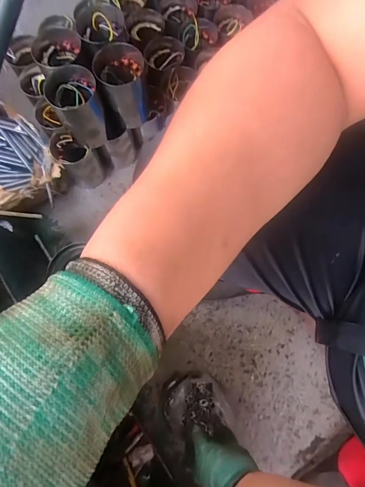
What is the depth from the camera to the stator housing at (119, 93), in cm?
65.5
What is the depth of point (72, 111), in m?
0.602
